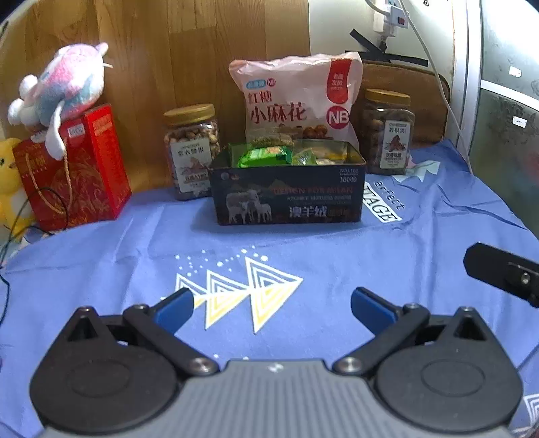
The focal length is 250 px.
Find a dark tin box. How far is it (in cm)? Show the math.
Position in the image: (276, 193)
Opposite edges: (210, 183), (364, 180)
Apparent size = √((364 - 210)² + (183 - 180)²) = 154 px
Actual size ≈ 19.6 cm
Distance from the camera = focal length × actual size / apparent size = 250 × 19.6 / 154 = 31.8 cm
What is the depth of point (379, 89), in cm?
43.3
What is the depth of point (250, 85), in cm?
37.4
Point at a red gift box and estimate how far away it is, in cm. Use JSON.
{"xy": [94, 190], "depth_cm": 34.0}
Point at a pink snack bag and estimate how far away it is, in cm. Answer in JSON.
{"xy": [296, 96], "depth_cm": 37.6}
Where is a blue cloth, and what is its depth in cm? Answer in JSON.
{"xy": [283, 283], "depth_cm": 25.3}
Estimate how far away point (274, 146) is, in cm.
38.7
